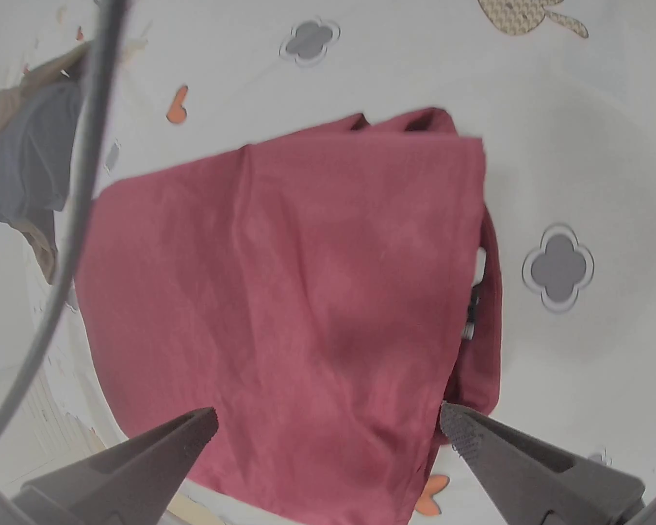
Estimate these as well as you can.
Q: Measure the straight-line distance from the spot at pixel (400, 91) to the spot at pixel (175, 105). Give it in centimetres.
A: 21.3 centimetres
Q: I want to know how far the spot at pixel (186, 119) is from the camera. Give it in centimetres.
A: 20.3 centimetres
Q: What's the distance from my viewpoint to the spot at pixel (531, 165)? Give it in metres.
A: 0.117 metres
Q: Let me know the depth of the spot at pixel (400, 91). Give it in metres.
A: 0.141 metres
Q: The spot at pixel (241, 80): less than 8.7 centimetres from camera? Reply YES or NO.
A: NO
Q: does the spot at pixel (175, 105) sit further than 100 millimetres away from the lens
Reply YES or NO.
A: YES
